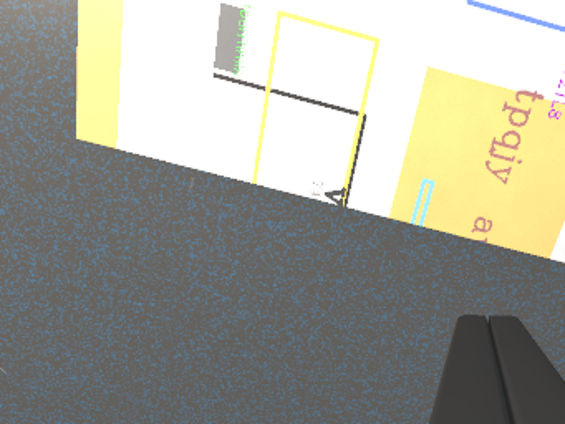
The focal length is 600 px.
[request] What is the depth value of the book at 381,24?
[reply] about 23.7 centimetres
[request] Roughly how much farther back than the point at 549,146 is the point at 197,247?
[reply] about 7.0 centimetres
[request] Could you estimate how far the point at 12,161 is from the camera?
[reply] about 31.1 centimetres
